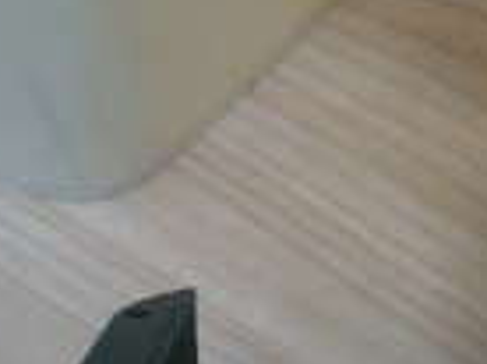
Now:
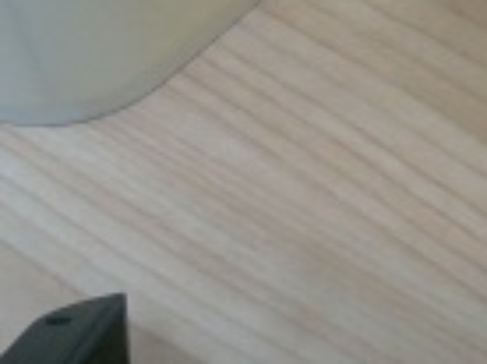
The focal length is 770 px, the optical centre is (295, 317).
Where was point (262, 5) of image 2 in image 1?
[252, 92]
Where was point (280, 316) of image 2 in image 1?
[266, 354]
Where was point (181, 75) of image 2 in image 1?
[186, 155]
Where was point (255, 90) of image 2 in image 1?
[246, 166]
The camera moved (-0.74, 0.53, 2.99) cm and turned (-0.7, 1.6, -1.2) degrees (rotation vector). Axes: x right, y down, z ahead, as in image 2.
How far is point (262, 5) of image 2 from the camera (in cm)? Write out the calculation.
In image 1: (252, 92)
Lens distortion: small
Without the rotation = (252, 92) rotated by (0.7, -1.6, 1.2) degrees = (235, 80)
Disparity in y = 80 − 5 = 75 px
Pixels from centre = 80 − 317 = -237 px
Depth = (focal length × move down − pixels from centre × move ahead) / disparity = (770 × 0.53 − (-237) × 2.99) / 75 = (408.1 − (-708.63)) / 75 = 1116.73 / 75 = 14.9 cm
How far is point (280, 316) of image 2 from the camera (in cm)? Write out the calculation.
In image 1: (266, 354)
Lens distortion: small
Without the rotation = (266, 354) rotated by (0.7, -1.6, 1.2) degrees = (244, 344)
Disparity in x = 244 − 280 = -36 px
Pixels from centre = 244 − 295 = -51 px
Depth = (focal length × move right − pixels from centre × move ahead) / disparity = (770 × (-0.74) − (-51) × 2.99) / (-36) = (-569.8 − (-152.49)) / (-36) = -417.31 / (-36) = 11.6 cm
